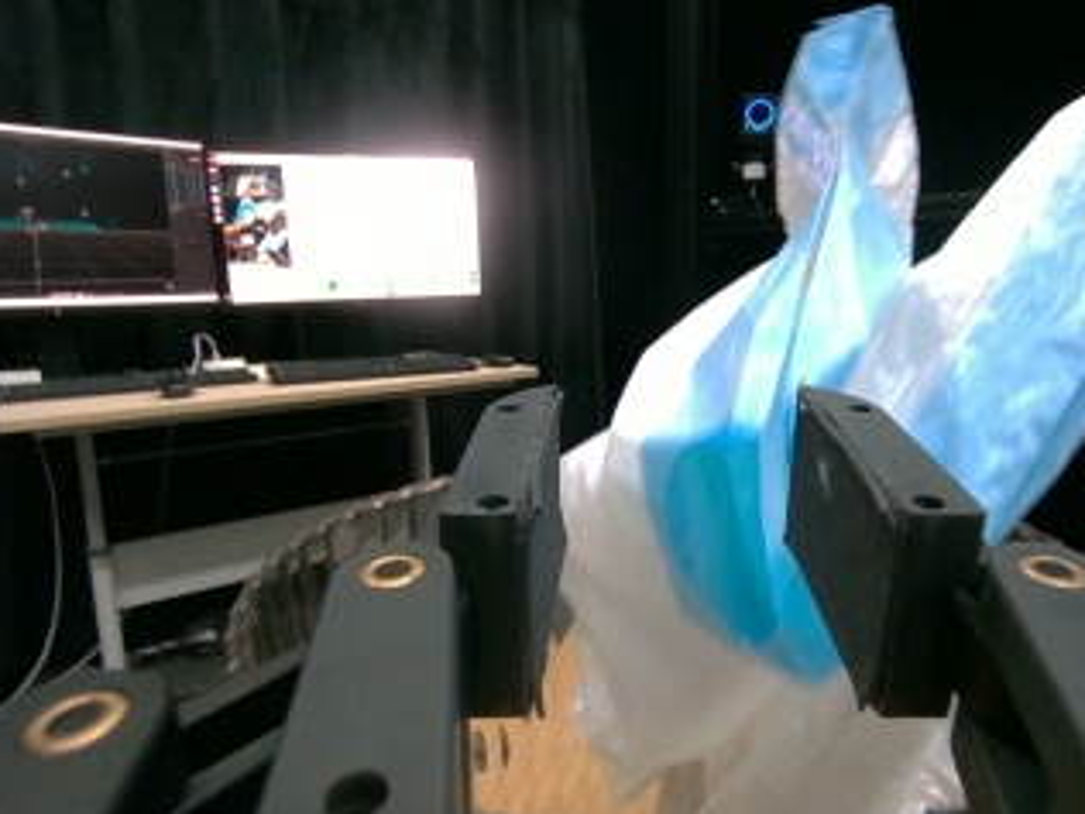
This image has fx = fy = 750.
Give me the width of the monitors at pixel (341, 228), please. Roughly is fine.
Around 33 cm
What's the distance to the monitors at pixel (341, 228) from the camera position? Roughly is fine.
Around 172 cm
